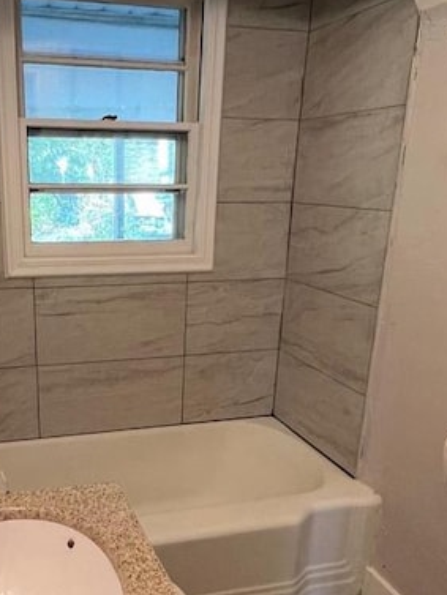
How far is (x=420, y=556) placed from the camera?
6.17 feet

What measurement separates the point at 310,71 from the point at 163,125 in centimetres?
62

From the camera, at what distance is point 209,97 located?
2422mm

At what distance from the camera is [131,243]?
2415 millimetres

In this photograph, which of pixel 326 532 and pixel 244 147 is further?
pixel 244 147

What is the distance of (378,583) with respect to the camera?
2026 mm

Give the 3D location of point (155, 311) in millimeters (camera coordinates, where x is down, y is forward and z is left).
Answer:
(73, 2490, 305)

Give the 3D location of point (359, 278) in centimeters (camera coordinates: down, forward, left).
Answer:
(-5, 220, -46)

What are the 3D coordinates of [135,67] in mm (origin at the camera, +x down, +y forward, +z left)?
(-872, 2355, 363)

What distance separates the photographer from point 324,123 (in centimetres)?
242

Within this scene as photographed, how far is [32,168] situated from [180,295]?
0.80 metres

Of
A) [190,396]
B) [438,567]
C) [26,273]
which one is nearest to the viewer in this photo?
[438,567]

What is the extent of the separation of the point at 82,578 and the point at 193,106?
76.7 inches

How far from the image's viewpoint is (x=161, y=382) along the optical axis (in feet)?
8.41

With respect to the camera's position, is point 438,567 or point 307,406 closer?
point 438,567

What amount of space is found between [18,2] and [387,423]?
197 cm

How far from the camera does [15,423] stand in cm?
232

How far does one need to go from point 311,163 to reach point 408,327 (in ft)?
2.83

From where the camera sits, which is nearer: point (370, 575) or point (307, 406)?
point (370, 575)

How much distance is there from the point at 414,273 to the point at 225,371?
1025 mm

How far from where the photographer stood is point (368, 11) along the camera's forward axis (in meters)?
2.19

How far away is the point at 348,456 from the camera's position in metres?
2.23

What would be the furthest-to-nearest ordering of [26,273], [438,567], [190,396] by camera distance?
1. [190,396]
2. [26,273]
3. [438,567]
